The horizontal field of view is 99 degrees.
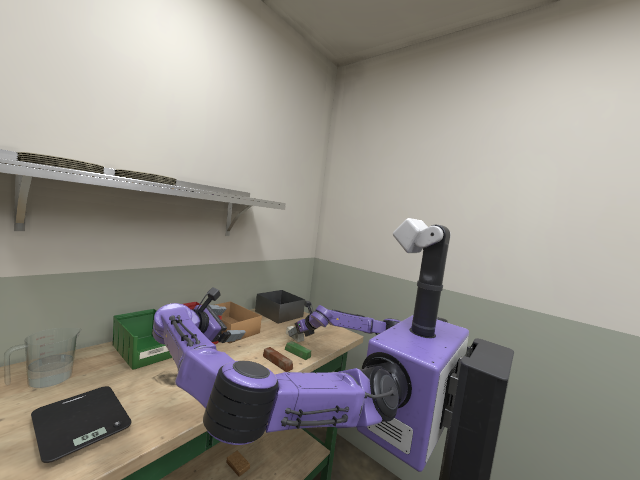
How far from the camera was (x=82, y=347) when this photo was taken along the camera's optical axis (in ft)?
3.49

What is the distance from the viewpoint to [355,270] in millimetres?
1873

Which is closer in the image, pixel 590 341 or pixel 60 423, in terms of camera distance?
pixel 60 423

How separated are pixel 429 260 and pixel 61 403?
3.541ft

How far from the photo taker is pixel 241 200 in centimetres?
117.2

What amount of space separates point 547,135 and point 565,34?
0.44 meters

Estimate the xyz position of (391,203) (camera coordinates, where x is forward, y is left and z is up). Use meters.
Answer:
(1.715, -0.447, 0.228)

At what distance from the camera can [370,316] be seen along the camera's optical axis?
5.900 ft

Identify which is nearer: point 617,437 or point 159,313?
point 159,313

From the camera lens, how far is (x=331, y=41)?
1704mm

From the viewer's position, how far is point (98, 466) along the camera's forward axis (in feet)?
2.02

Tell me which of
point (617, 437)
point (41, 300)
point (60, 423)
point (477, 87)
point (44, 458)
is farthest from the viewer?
point (477, 87)

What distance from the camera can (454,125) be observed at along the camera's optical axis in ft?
4.90

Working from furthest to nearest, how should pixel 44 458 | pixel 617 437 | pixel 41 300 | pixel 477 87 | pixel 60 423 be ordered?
1. pixel 477 87
2. pixel 617 437
3. pixel 41 300
4. pixel 60 423
5. pixel 44 458

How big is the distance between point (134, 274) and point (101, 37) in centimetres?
88.9

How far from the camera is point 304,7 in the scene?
145.1cm

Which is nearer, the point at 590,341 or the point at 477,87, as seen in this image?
the point at 590,341

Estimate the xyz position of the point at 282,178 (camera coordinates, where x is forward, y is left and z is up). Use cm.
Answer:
(173.3, 23.7, 38.9)

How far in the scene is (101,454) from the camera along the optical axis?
64.3 cm

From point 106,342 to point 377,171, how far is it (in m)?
1.65

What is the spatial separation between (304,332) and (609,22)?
5.969 ft

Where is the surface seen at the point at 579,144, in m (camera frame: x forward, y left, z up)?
(1.182, -1.119, 0.412)

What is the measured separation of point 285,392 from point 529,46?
177.8 cm
